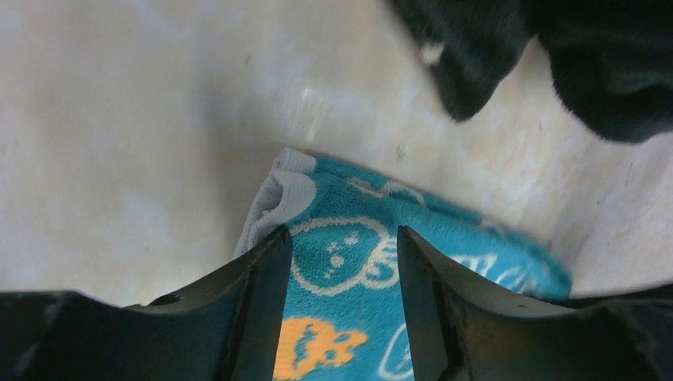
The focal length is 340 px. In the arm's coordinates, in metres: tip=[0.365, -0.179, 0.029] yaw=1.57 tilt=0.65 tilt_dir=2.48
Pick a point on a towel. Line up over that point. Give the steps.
Towel: pixel (342, 206)
Where the gripper would land: (338, 231)
Gap right in the image ≈ 0.003 m
Gap up in the image ≈ 0.012 m
Image right, in the arm's axes = (cos(yaw), sin(yaw)) = (cos(1.57), sin(1.57)) = (0.001, 1.000)
Image up, in the arm's axes = (-sin(yaw), cos(yaw)) = (-1.000, 0.001)
Move = gap right × image right + gap up × image up = 0.003 × (0.001, 1.000) + 0.012 × (-1.000, 0.001) = (-0.012, 0.003) m
New position = tip + move = (0.365, -0.179) + (-0.012, 0.003) = (0.353, -0.176) m
Distance to move = √((-0.012)² + 0.003²) = 0.012 m
Already lined up (within 0.02 m)? 0.012 < 0.02, so yes
